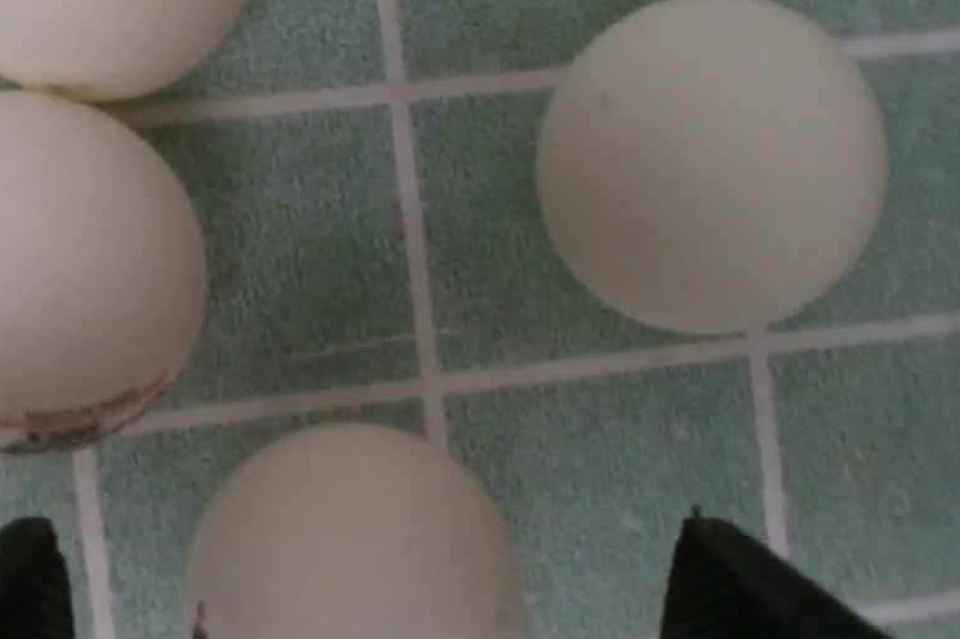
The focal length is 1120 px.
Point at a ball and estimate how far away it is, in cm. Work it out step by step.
Location: (714, 141)
Edges: (537, 164), (888, 164)
Size in pixels = 888 - 537 = 351 px
Physical size ≈ 4.0 cm
Depth = focal length · physical size / size in pixels = 1120 · 4.0 / 351 = 12.8 cm
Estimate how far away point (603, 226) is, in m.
0.134
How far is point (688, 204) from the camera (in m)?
0.128
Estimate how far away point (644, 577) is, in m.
0.158
